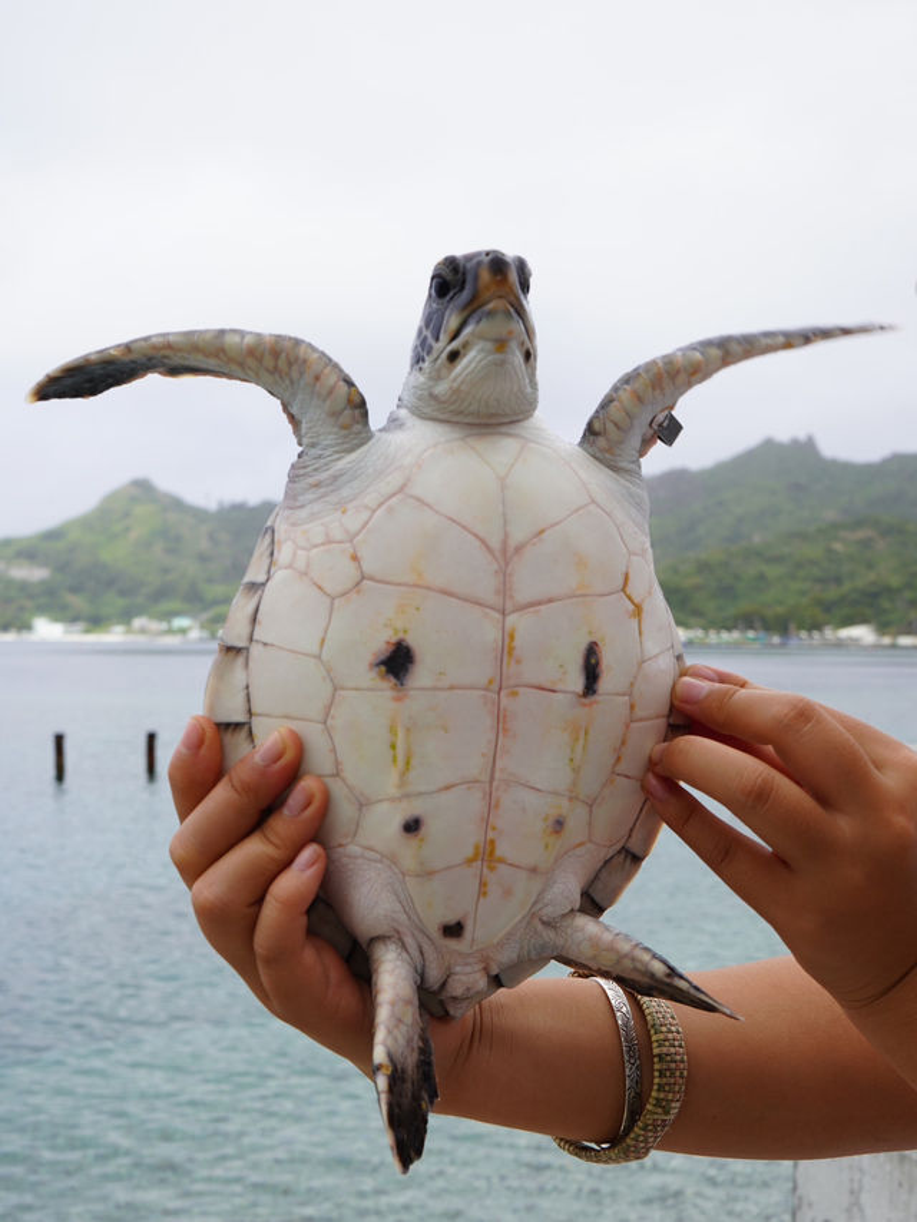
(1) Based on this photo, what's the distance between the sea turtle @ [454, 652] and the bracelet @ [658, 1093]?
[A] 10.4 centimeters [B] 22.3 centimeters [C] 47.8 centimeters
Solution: [B] 22.3 centimeters
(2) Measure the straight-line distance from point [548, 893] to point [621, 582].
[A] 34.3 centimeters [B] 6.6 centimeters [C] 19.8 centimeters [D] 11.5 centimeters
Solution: [D] 11.5 centimeters
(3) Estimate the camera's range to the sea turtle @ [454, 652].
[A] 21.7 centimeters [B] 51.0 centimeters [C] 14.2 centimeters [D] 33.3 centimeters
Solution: [B] 51.0 centimeters
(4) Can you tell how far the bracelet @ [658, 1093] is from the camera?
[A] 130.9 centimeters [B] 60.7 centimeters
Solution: [B] 60.7 centimeters
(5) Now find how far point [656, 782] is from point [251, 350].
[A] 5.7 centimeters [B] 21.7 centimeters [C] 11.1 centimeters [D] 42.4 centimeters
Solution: [B] 21.7 centimeters
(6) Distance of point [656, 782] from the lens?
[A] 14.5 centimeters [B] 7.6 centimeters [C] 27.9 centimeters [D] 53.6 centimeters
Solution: [D] 53.6 centimeters
